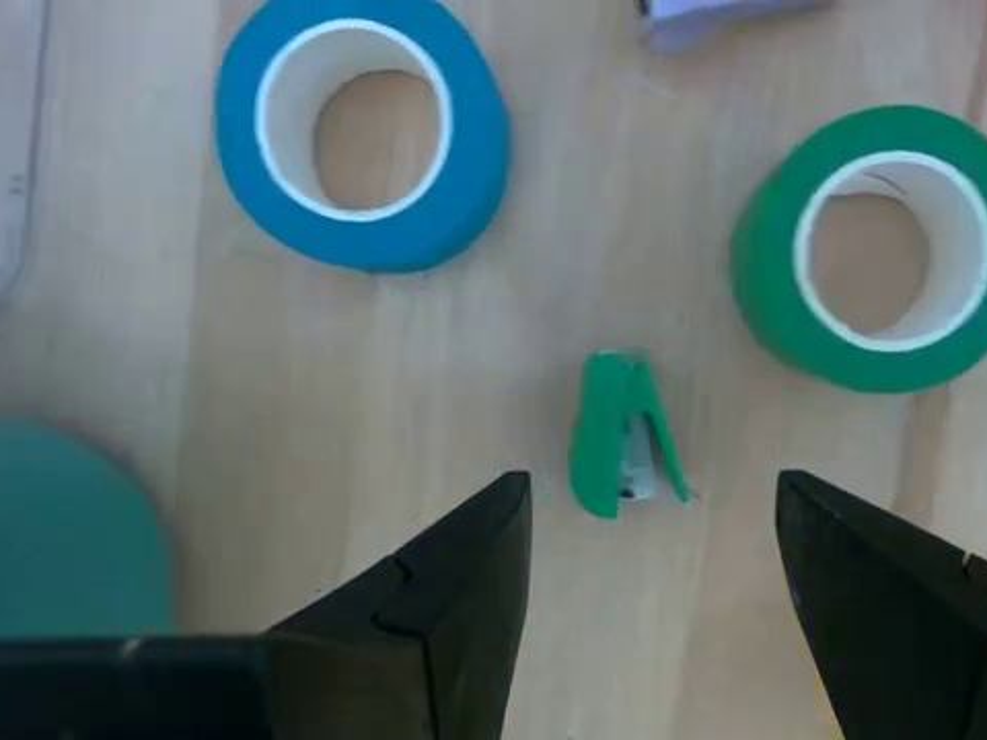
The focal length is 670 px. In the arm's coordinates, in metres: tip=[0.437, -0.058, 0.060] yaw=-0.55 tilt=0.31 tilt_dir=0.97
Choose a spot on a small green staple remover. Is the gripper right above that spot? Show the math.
Small green staple remover: at (622, 436)
Going straight down, the gripper lands at: (630, 450)
Gap right in the picture ≈ -0.002 m
Gap up in the picture ≈ 0.003 m
Picture right, in the arm's axes = (cos(yaw), sin(yaw)) = (cos(-0.55), sin(-0.55)) = (0.853, -0.523)
Picture up, in the arm's axes = (-sin(yaw), cos(yaw)) = (0.523, 0.853)
Move = gap right × picture right + gap up × picture up = -0.002 × (0.853, -0.523) + 0.003 × (0.523, 0.853) = (0.000, 0.004) m
Target = tip + move = (0.437, -0.058) + (0.000, 0.004) = (0.437, -0.054) m
Length of the move = √(0.000² + 0.004²) = 0.004 m
Lined up (within 0.02 m)? 0.004 < 0.02, so yes
